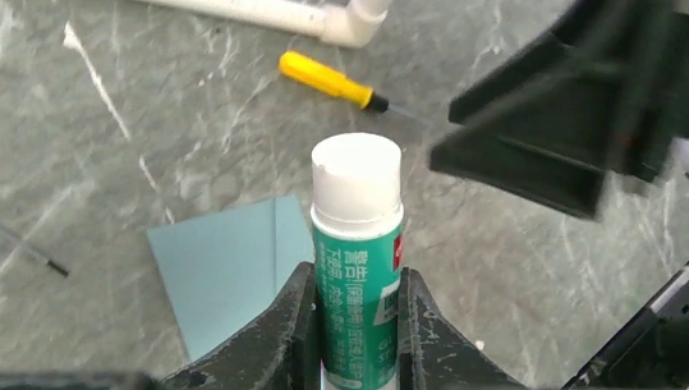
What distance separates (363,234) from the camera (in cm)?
10.8

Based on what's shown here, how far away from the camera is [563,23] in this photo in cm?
26.0

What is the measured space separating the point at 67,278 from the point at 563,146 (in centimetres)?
29.6

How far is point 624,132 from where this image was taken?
0.679ft

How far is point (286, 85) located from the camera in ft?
1.550

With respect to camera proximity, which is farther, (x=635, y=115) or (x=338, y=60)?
(x=338, y=60)

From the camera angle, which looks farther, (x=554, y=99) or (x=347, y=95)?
(x=347, y=95)

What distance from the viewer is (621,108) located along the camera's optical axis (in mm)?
205

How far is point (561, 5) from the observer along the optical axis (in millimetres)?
707

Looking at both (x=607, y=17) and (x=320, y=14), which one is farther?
(x=320, y=14)

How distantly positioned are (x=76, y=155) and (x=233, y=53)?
151 mm

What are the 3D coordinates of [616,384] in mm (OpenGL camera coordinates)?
(250, -174, -481)

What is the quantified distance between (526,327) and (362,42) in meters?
0.294

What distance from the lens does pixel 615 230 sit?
575 millimetres

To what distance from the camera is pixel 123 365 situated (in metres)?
0.340

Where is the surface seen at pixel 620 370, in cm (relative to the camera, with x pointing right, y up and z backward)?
(25.7, -16.3, -48.8)

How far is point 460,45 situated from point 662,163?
402 millimetres

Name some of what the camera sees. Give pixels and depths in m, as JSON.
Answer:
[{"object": "green glue stick", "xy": [358, 273], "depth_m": 0.113}, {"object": "yellow-handled screwdriver", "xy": [329, 77], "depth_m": 0.473}]
